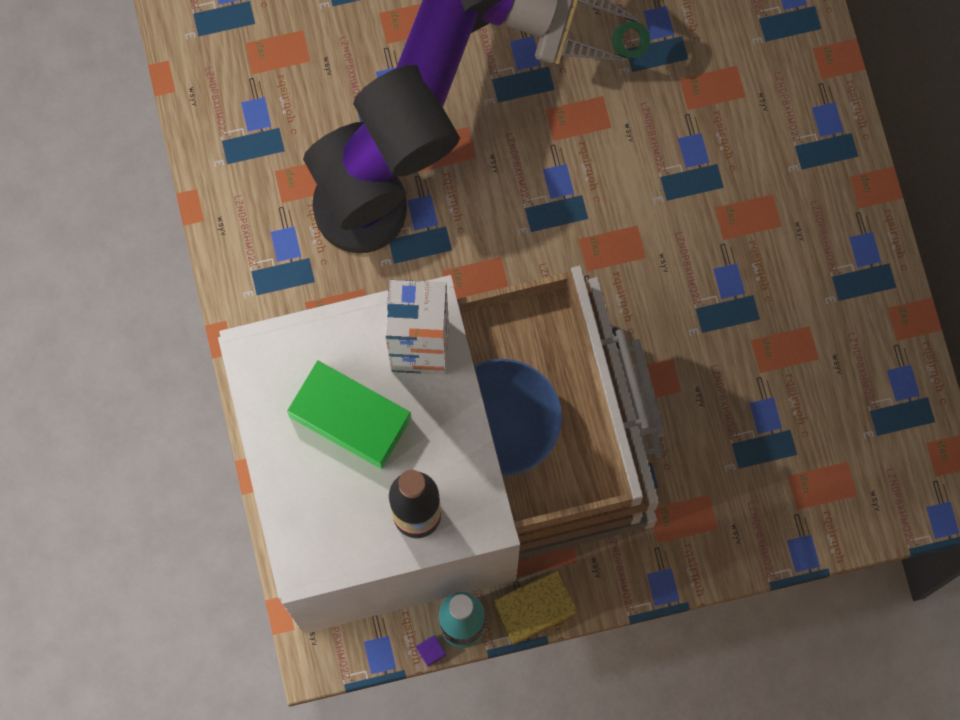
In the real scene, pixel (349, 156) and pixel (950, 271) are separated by 3 feet, point to point.
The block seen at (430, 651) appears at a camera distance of 10 feet.
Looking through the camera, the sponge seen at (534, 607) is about 10 feet away.
